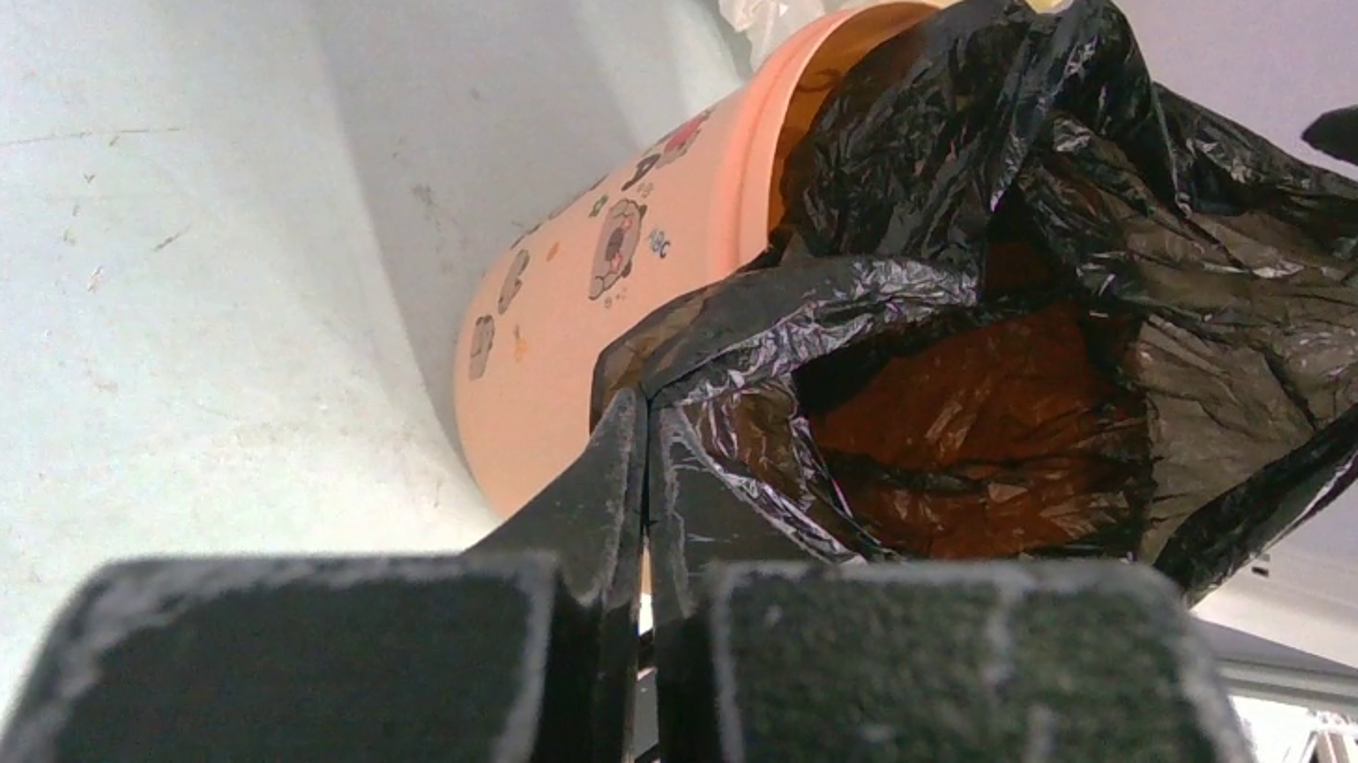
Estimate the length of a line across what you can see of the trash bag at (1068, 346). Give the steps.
Physical size ≈ 19.5 cm
Endpoints: (786, 167), (1321, 508)
Size in pixels = sqrt((1321 - 786)^2 + (508 - 167)^2) = 634 px
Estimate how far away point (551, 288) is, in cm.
31.7
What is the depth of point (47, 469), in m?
0.306
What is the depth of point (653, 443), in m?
0.116
